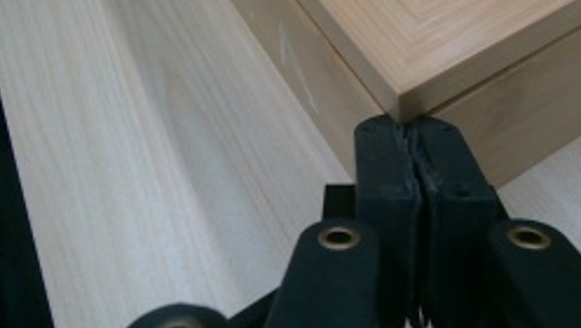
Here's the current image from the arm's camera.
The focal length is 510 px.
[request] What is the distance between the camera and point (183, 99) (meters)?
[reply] Around 0.214 meters.
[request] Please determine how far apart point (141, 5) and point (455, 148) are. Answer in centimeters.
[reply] Around 20.3 centimeters.
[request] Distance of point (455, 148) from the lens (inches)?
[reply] Around 3.2 inches.
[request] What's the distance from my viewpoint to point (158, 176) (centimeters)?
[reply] Around 19.8 centimeters.
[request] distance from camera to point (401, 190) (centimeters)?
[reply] Around 7.5 centimeters.
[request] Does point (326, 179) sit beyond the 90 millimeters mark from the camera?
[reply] Yes.
